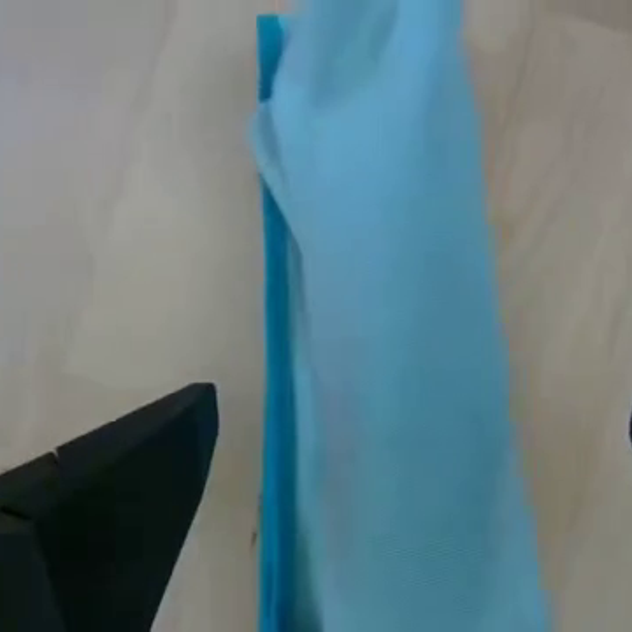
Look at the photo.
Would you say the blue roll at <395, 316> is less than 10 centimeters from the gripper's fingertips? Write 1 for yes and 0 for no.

1

